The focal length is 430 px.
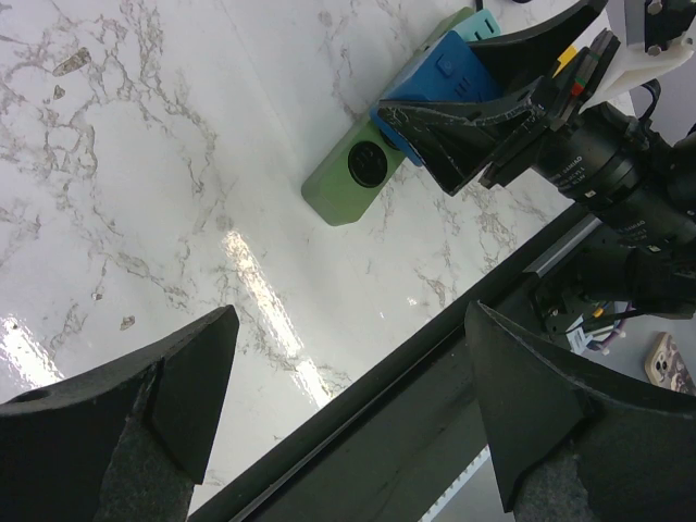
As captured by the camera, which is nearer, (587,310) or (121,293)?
(121,293)

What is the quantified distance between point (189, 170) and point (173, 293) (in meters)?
0.09

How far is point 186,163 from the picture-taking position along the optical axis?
299mm

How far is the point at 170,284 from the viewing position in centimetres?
29.2

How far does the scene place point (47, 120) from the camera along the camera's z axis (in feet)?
0.85

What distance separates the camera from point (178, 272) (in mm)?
295

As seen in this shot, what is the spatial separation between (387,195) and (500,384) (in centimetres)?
28.7

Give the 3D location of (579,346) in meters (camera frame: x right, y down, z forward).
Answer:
(0.277, 0.104, 0.522)

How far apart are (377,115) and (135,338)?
0.746 ft

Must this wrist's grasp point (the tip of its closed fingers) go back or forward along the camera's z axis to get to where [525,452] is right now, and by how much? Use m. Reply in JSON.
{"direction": "back", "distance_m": 0.052}

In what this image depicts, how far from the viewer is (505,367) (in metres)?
0.11

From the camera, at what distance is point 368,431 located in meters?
0.37

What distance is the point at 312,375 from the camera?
1.132ft

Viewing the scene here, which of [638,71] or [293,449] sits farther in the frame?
[293,449]

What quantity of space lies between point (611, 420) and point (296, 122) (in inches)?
12.57

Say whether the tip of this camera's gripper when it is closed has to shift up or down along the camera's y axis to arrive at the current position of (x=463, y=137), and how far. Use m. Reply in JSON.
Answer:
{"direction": "up", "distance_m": 0.097}

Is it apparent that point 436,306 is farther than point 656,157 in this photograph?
Yes

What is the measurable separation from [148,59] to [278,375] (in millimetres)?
244

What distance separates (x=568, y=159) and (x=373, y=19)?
0.754ft

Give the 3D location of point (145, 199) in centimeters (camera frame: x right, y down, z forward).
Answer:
(-14.1, -4.2, 28.5)

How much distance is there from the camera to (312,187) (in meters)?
0.33

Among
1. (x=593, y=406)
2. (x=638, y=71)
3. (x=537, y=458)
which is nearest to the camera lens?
(x=593, y=406)

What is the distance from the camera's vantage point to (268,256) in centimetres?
32.7

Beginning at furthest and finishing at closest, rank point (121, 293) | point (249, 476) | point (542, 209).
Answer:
point (542, 209)
point (249, 476)
point (121, 293)

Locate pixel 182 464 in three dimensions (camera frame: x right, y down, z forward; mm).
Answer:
(-42, 49, 102)

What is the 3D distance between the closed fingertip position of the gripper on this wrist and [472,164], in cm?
17.0

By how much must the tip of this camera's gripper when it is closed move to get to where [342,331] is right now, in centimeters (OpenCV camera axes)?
(-0.9, 3.9, 21.0)
